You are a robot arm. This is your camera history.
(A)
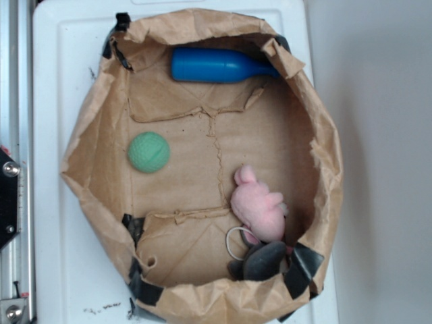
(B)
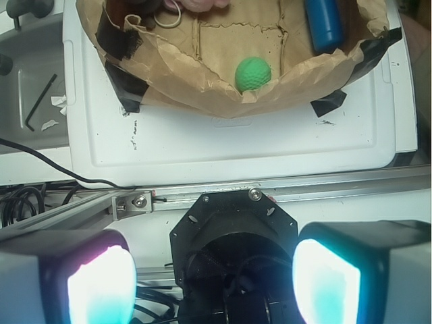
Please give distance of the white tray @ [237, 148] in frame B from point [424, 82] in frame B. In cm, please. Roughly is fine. 28 cm.
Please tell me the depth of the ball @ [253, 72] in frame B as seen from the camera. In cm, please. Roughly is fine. 26 cm.
